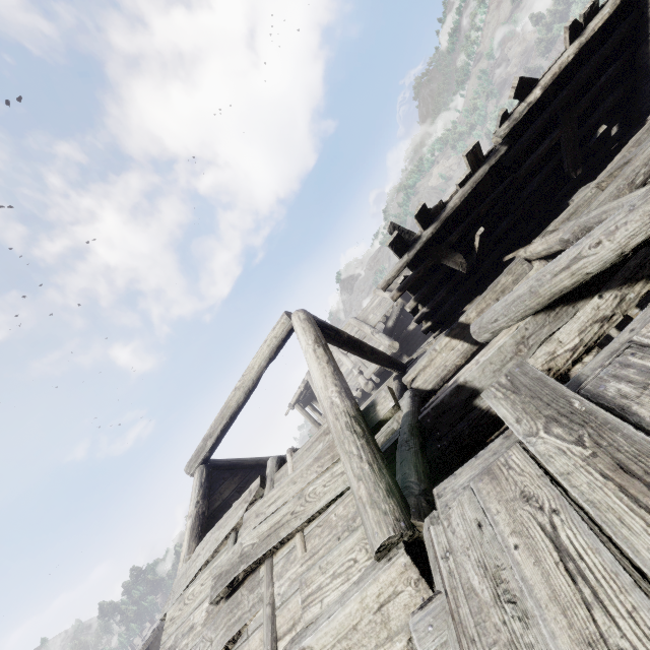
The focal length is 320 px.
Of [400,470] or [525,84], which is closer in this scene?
[400,470]

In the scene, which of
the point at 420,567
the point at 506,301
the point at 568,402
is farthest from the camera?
the point at 506,301

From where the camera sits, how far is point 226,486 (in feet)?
27.1

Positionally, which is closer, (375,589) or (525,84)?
(375,589)

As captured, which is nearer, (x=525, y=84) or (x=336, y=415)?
(x=336, y=415)

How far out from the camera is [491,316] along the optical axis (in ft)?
16.2

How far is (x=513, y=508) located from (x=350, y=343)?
645 cm

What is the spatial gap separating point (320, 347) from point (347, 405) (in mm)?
1598

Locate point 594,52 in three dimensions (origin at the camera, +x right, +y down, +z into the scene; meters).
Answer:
(5.72, -5.78, 6.89)

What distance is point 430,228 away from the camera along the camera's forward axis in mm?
7449

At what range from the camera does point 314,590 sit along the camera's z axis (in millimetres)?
3195

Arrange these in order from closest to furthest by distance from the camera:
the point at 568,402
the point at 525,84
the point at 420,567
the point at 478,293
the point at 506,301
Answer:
the point at 568,402 → the point at 420,567 → the point at 506,301 → the point at 525,84 → the point at 478,293

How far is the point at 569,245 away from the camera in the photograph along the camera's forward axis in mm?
6051

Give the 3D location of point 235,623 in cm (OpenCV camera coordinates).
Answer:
(-105, 347, 379)

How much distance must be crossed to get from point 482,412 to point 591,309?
195 centimetres

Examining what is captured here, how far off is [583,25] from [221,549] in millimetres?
11583

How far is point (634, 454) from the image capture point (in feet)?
5.34

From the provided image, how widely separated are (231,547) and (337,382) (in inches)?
116

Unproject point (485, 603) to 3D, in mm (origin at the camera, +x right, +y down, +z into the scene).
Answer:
(896, 1552, 1810)

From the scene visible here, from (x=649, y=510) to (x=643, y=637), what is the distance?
474mm

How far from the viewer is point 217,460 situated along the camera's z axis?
868cm

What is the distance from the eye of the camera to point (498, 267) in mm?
9953

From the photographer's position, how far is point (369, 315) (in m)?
19.8
